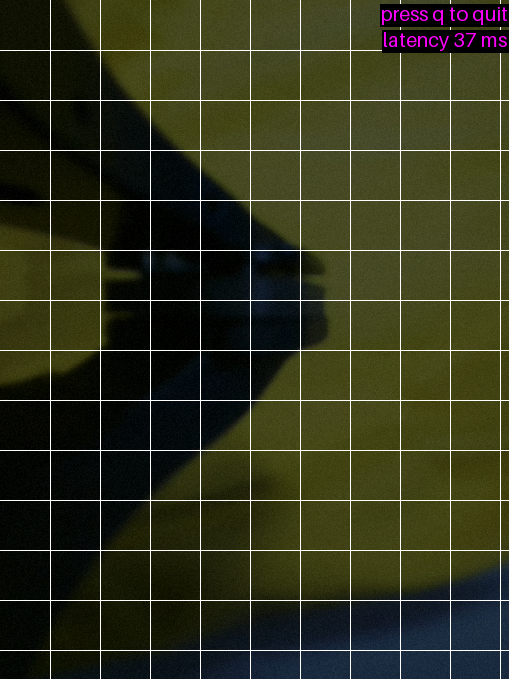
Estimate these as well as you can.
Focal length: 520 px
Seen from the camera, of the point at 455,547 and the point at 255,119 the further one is the point at 255,119.
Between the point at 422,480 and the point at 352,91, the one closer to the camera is the point at 422,480.
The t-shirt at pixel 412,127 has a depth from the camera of 0.214 m.
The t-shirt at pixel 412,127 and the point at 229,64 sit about 0.081 m from each other.
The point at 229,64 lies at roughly 0.205 m from the camera.
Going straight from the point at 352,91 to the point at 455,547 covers 0.177 m.
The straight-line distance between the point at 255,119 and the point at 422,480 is 0.145 m.
